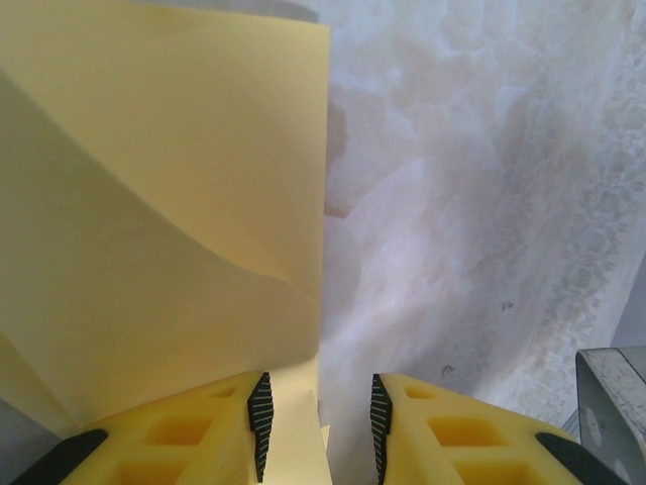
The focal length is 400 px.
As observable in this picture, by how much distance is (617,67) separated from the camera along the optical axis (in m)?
0.20

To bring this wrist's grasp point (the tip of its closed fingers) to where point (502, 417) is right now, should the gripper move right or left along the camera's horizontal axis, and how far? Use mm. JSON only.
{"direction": "right", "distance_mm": 32}

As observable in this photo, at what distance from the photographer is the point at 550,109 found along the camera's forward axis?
16.2 centimetres

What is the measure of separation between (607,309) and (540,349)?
8.65 inches

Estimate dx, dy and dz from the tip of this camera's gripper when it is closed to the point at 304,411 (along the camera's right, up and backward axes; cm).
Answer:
(-0.4, -1.1, -1.4)

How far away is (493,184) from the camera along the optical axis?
14.6 cm

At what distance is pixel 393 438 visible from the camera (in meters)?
0.08

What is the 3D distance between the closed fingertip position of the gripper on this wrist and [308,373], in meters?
0.01

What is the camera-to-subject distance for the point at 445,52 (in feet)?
0.34

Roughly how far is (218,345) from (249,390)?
0.037 ft

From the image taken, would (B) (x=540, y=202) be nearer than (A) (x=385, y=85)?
No

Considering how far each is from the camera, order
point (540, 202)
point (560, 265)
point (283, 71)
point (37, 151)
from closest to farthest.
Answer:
point (37, 151), point (283, 71), point (540, 202), point (560, 265)

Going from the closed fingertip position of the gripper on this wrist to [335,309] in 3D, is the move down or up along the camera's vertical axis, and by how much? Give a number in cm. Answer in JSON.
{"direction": "up", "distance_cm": 1.8}

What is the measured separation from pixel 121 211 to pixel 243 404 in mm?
41

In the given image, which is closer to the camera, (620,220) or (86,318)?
(86,318)

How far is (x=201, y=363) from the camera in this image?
0.263 feet

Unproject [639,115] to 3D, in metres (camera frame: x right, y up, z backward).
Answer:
(0.218, 0.088, -0.265)

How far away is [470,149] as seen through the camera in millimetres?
127

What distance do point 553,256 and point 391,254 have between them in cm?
16.1

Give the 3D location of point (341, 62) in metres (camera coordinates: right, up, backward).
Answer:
(0.005, 0.038, -0.082)

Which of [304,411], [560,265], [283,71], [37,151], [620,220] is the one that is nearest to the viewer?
[37,151]

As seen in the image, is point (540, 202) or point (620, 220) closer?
point (540, 202)

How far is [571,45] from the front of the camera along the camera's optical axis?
0.16 m

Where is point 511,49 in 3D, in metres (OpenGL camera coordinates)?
(0.063, 0.063, -0.126)

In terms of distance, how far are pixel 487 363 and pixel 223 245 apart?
0.574 ft

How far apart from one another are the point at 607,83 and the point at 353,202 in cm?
18.8

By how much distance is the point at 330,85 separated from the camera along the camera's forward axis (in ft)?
0.27
